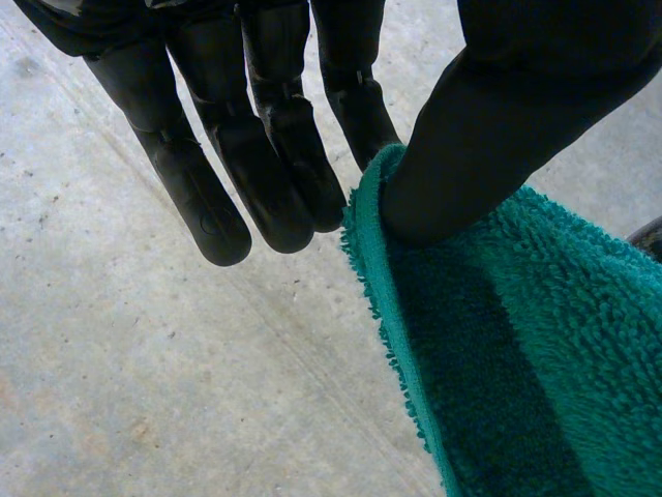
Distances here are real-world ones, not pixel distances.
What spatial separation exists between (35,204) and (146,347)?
30.3 cm

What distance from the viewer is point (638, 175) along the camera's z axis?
101.1 cm

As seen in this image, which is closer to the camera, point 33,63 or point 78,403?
point 78,403

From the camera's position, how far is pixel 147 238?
68.2 cm

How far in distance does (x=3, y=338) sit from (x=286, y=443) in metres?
0.442

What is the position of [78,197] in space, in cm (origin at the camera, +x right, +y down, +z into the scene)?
(-42.8, -9.2, 67.9)

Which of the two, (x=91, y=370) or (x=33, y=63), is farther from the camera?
(x=33, y=63)

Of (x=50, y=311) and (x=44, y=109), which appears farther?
(x=44, y=109)

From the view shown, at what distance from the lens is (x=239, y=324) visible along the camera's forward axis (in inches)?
26.32

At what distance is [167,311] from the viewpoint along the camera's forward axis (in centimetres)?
65.0

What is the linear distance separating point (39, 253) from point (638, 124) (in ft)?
4.590

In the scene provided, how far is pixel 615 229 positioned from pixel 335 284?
68.9 centimetres

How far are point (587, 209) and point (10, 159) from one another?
1.158 meters

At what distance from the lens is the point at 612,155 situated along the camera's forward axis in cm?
101.4

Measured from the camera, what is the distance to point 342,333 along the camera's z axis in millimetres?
703

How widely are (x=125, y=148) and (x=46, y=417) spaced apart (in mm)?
452

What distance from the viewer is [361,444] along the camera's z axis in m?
0.648

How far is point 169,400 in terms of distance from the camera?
0.607 meters

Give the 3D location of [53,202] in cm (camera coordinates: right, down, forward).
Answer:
(-46.2, -8.2, 66.7)

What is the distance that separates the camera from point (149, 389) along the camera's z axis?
605 mm

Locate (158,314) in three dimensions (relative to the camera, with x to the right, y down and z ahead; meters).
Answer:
(-0.276, 0.099, 0.645)
